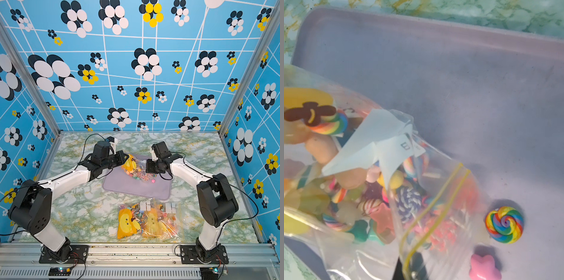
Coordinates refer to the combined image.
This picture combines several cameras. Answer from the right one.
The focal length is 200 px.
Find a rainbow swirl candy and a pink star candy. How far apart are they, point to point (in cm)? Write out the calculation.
Rainbow swirl candy: at (504, 224), depth ≈ 15.0 cm
Pink star candy: at (485, 270), depth ≈ 15.3 cm
Gap in the image plane ≈ 3.7 cm
Depth gap = 15.3 − 15.0 = 0.3 cm
Total distance = √(gap in the image plane² + depth gap²) = √(3.7² + 0.3²) = 3.7 cm
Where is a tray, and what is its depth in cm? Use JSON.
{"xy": [540, 114], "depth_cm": 14.8}
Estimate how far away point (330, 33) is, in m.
0.239
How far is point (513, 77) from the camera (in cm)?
15.6
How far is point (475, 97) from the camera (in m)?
0.168
